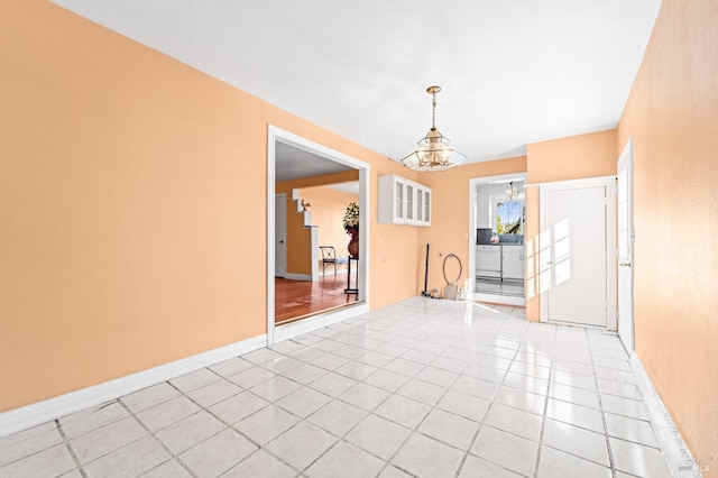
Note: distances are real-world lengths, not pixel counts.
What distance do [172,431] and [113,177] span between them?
183cm

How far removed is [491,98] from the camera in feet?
10.6

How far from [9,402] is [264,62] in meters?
2.97

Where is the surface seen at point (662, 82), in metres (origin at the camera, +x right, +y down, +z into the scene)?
(2.04, -1.05, 2.03)

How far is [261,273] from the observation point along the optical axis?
3.32 m

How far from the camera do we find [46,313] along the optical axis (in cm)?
196

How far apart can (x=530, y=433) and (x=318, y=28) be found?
10.2 feet

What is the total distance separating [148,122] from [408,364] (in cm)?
310

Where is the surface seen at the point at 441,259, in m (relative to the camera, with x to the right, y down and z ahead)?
(1.70, 0.43, 6.18)

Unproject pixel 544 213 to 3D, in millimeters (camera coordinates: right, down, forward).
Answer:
(2766, -376, 4480)

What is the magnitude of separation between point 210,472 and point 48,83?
2.60 m

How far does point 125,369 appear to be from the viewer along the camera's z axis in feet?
7.53

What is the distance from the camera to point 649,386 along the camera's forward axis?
226 centimetres

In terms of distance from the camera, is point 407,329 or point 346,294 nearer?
point 407,329

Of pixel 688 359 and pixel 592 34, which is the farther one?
pixel 592 34

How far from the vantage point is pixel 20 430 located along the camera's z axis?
1841 mm

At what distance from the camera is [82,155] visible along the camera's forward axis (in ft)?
6.93

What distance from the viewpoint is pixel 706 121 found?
4.40ft

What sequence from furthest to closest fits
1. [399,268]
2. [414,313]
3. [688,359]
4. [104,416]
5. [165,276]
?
[399,268], [414,313], [165,276], [104,416], [688,359]

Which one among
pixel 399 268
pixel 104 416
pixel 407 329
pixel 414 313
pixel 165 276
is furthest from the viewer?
pixel 399 268

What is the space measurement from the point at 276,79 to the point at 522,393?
3.51m

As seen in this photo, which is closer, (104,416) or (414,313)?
(104,416)

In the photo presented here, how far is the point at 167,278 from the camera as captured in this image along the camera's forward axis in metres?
2.55
